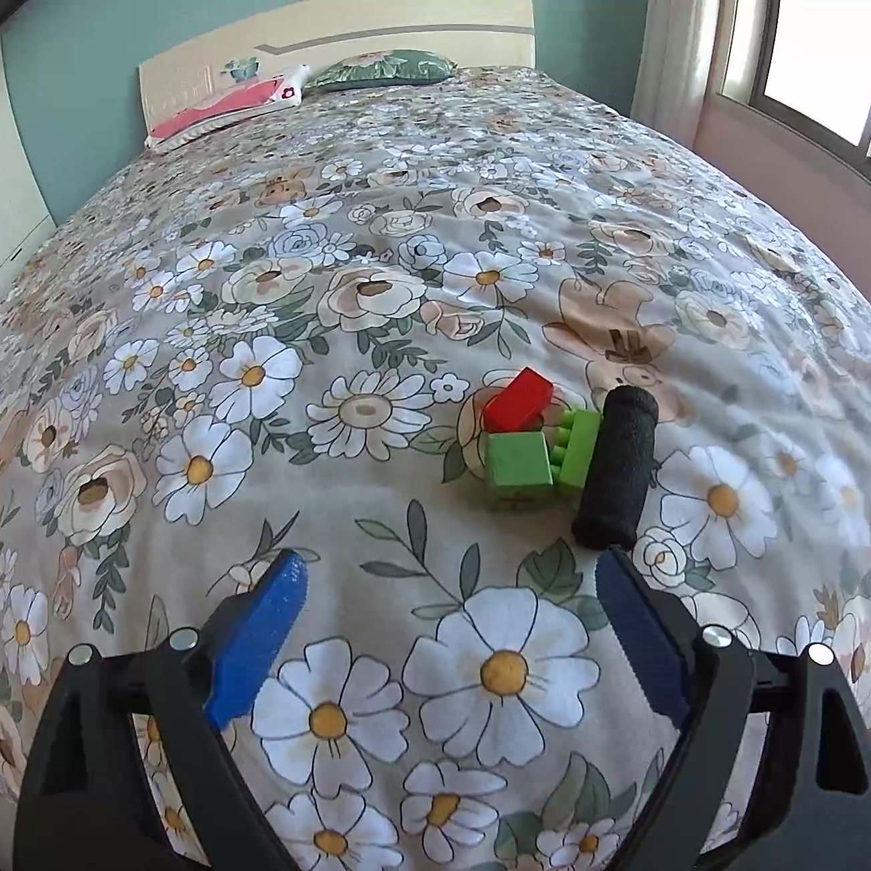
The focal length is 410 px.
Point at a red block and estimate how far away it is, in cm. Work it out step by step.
Location: (516, 400)
Opposite edges: (502, 390), (538, 426)
Span in the image = √((538 - 502)² + (426 - 390)²) = 51 px
Actual span ≈ 2.8 cm
Distance = focal length · actual span / span in the image = 410 · 2.8 / 51 = 22.5 cm
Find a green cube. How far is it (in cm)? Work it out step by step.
Location: (518, 464)
Opposite edges: (514, 432), (523, 507)
Span in the image = √((523 - 514)² + (507 - 432)²) = 76 px
Actual span ≈ 3.7 cm
Distance = focal length · actual span / span in the image = 410 · 3.7 / 76 = 20.0 cm
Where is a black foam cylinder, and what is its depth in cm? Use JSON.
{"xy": [617, 470], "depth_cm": 18.6}
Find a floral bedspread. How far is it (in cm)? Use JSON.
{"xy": [382, 282], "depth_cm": 32.1}
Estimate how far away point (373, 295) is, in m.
0.31
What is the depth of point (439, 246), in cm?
34.9
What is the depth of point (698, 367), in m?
0.26
